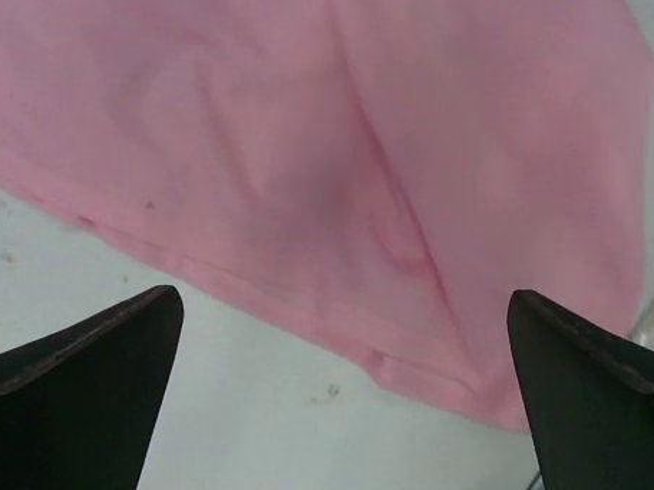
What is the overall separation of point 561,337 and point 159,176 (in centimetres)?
23.5

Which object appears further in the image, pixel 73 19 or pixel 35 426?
pixel 73 19

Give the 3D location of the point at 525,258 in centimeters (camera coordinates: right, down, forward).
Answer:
(11.0, 0.8, 30.3)

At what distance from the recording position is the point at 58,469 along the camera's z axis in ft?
0.314

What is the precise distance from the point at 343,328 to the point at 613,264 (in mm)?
156

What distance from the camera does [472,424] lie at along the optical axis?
327 mm

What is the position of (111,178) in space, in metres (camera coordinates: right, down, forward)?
(-0.111, -0.034, 0.295)

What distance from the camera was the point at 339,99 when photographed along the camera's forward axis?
0.285 metres

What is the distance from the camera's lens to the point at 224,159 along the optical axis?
292 millimetres

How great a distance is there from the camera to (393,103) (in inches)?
11.20

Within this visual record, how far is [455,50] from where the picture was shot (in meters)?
0.278

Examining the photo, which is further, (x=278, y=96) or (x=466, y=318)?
(x=466, y=318)

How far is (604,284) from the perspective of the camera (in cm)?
30.7

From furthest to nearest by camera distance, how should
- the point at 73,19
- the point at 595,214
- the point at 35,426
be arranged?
the point at 595,214, the point at 73,19, the point at 35,426

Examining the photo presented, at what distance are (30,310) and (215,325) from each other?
9.9cm

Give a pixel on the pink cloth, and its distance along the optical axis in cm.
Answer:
[343,126], 28.8 cm

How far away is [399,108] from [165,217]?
13.4 cm

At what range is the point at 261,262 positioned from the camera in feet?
1.001
